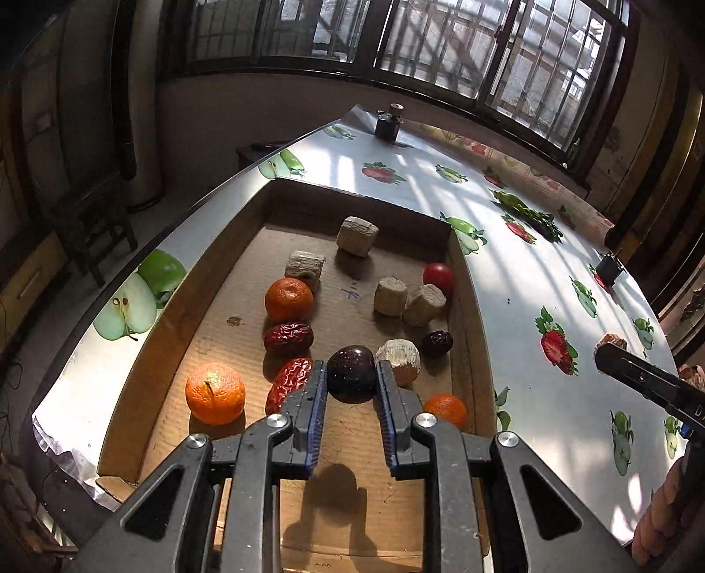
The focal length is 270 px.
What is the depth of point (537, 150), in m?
0.961
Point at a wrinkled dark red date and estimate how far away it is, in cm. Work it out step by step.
Position in the image: (290, 337)
Edges: (264, 337), (313, 337)
Size in the image = 313 - 264 = 49 px
Real size ≈ 3.1 cm
Distance from the camera = focal length * real size / size in the image = 270 * 3.1 / 49 = 17.1 cm
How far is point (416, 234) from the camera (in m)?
0.278
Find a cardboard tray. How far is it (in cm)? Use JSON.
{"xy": [351, 518], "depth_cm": 11.3}
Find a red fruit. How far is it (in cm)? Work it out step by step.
Position in the image: (436, 275)
Edges: (425, 268), (453, 287)
Size in the image = sqrt((453 - 425)^2 + (287 - 268)^2) = 34 px
Real size ≈ 3.0 cm
Distance from the camera = focal length * real size / size in the image = 270 * 3.0 / 34 = 23.8 cm
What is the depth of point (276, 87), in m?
1.033
